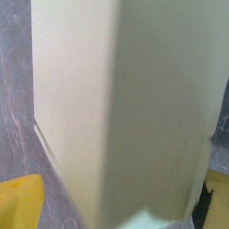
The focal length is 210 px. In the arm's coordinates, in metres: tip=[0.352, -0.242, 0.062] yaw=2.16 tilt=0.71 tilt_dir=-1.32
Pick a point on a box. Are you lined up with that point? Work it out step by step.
Box: at (146, 89)
Where the gripper would land if it went straight down: (165, 142)
Error right in the picture ≈ 0.020 m (measured in the arm's xy plane; from this camera angle, the point appears left of the landing spot)
Error up in the picture ≈ 0.043 m
Picture right, in the arm's axes = (cos(yaw), sin(yaw)) = (cos(2.16), sin(2.16)) = (-0.556, 0.831)
Picture up, in the arm's axes = (-sin(yaw), cos(yaw)) = (-0.831, -0.556)
Move = error right × picture right + error up × picture up = 0.020 × (-0.556, 0.831) + 0.043 × (-0.831, -0.556) = (-0.047, -0.007) m
New position = tip + move = (0.352, -0.242) + (-0.047, -0.007) = (0.305, -0.249) m
Length of the move = √((-0.047)² + (-0.007)²) = 0.048 m
Lined up (within 0.02 m)? 0.048 ≥ 0.02, so no
